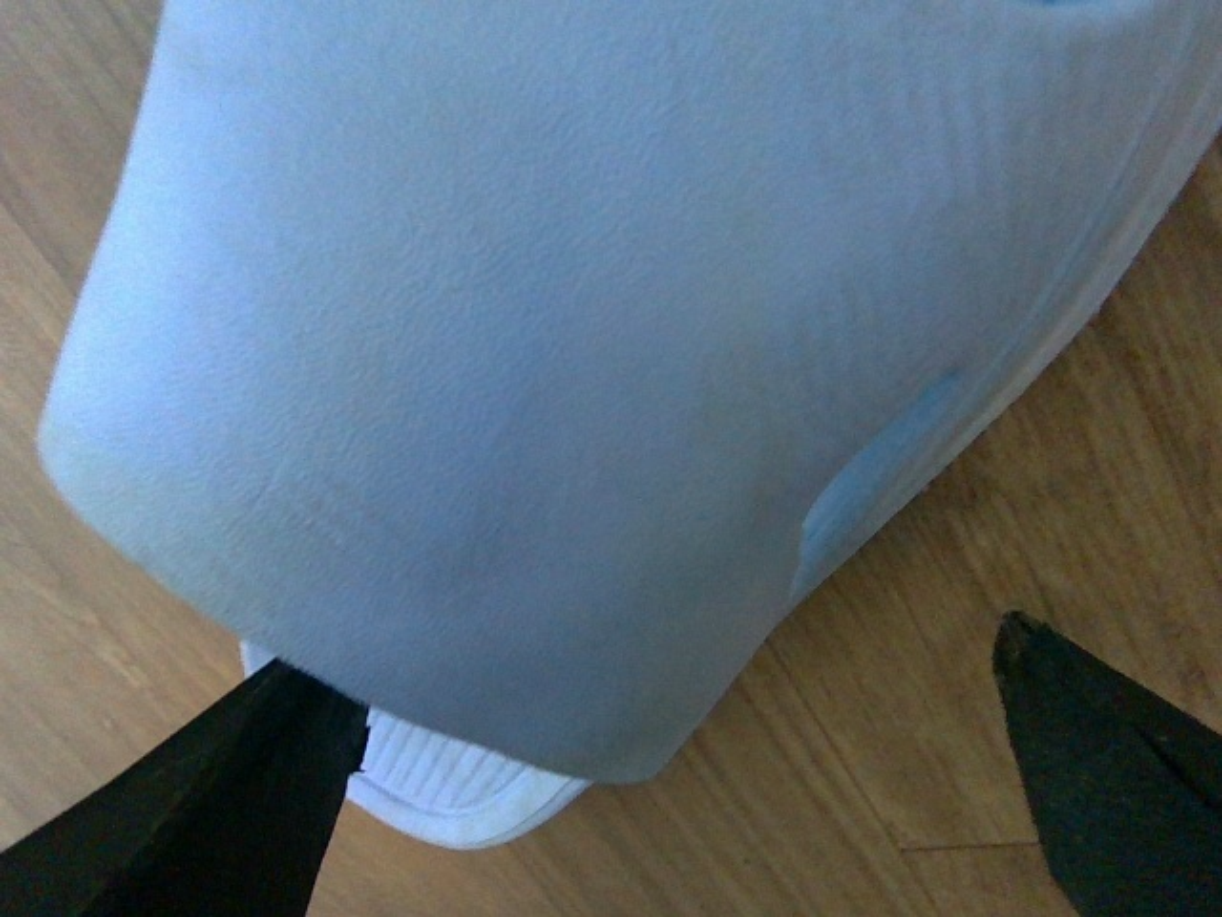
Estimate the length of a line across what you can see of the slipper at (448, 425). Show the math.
Physical size ≈ 9.5 cm
Endpoints: (42, 425), (988, 425)
Size in pixels = 988 − 42 = 946 px
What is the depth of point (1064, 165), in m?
0.064
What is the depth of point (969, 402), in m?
0.077
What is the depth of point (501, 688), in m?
0.069
